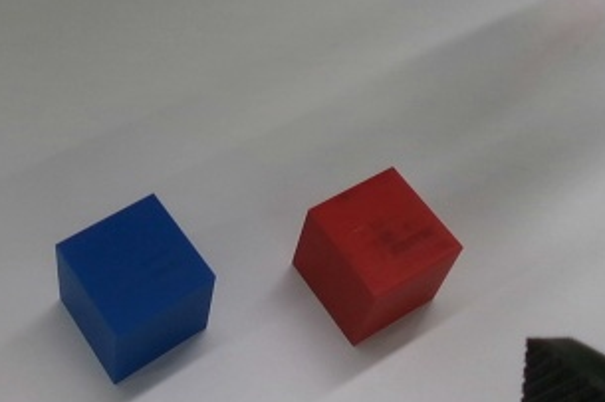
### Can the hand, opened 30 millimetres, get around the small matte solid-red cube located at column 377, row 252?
no

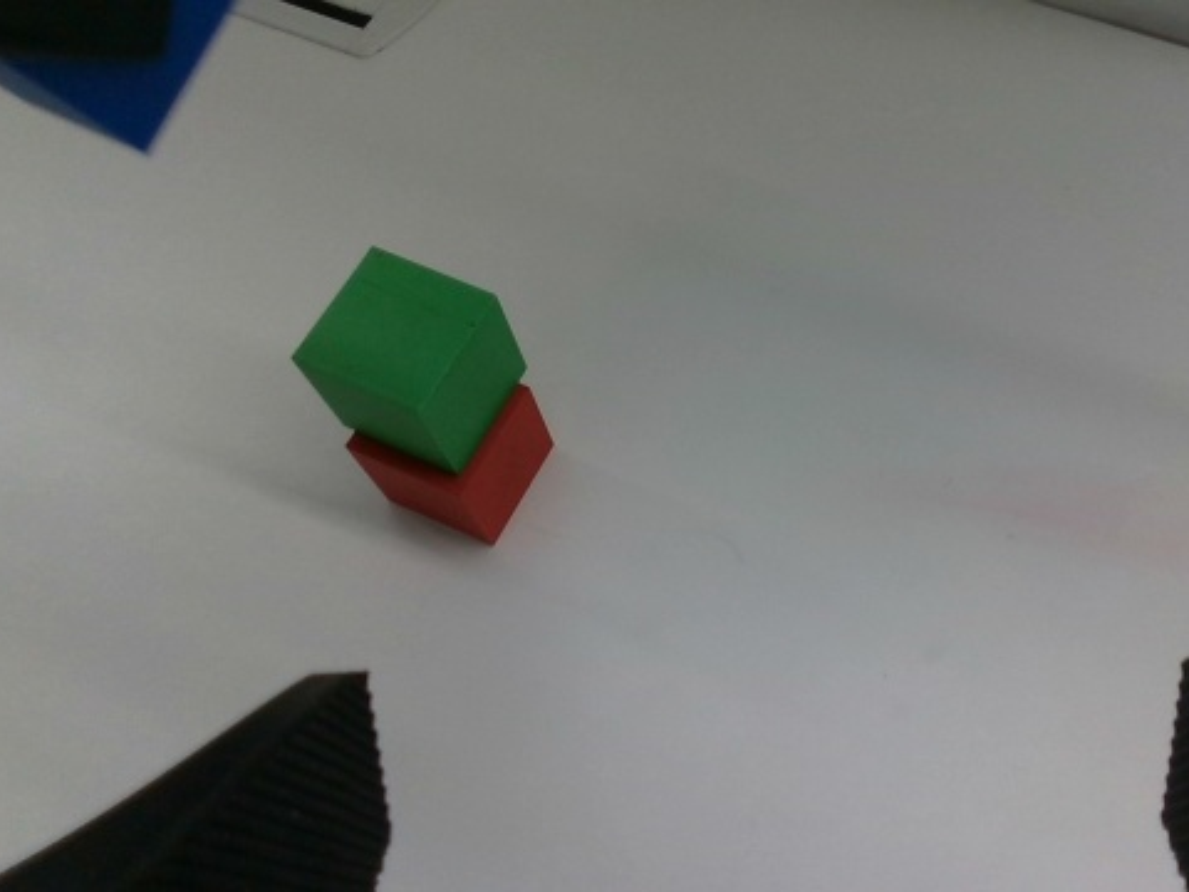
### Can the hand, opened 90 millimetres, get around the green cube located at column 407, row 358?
yes

